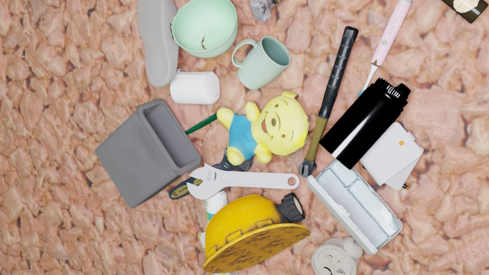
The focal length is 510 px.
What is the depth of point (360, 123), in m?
0.989
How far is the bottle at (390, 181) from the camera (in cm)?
109.1
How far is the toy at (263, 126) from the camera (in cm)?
114.4
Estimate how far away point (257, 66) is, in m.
1.074
